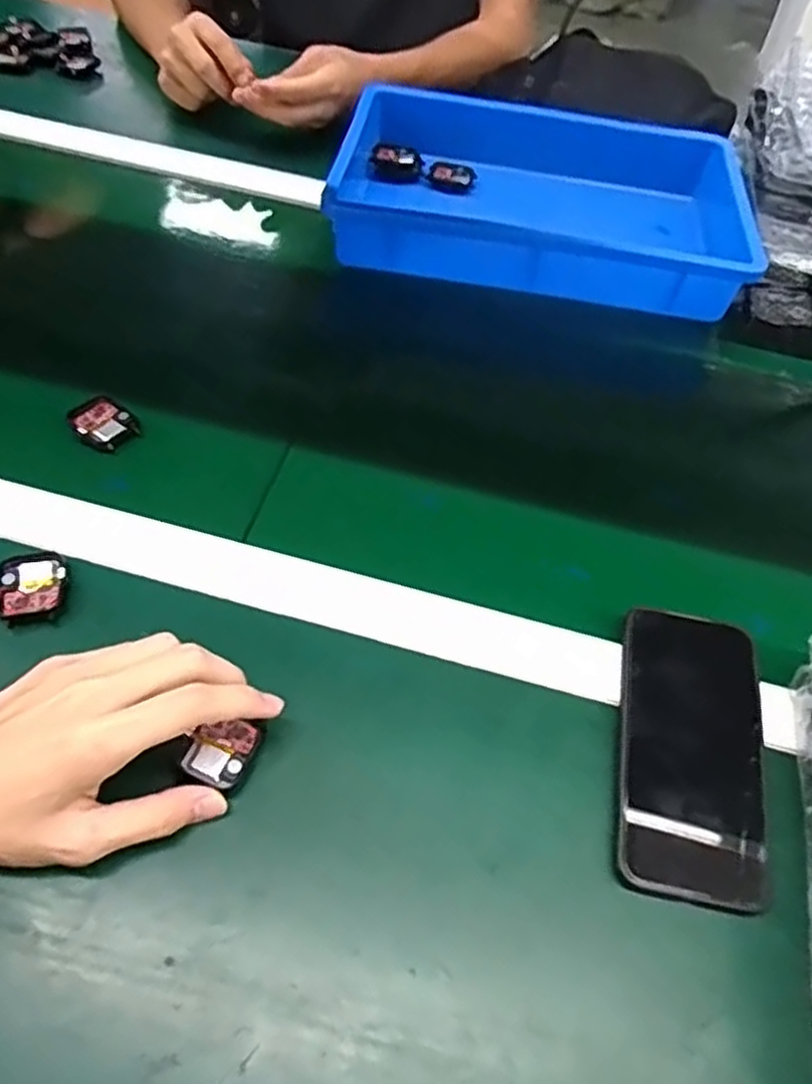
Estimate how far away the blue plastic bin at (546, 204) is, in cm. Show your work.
Edges: (328, 173), (763, 240)
Real span across the view ≈ 42.1 cm
Span in pixels = √((763 - 328)² + (240 - 173)²) = 440 px
Focal length ≈ 760 px
Depth = focal length × real span / span in pixels = 760 × 42.1 / 440 = 72.7 cm
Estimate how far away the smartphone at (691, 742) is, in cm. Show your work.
Edges: (696, 618), (691, 901)
Real span across the view ≈ 15.7 cm
Span in pixels = √((696 - 691)² + (901 - 618)²) = 283 px
Depth = focal length × real span / span in pixels = 760 × 15.7 / 283 = 42.2 cm
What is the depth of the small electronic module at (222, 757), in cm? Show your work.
Edges: (249, 721), (219, 792)
Real span across the view ≈ 4.1 cm
Span in pixels = √((249 - 219)² + (792 - 721)²) = 77 px
Depth = focal length × real span / span in pixels = 760 × 4.1 / 77 = 40.5 cm
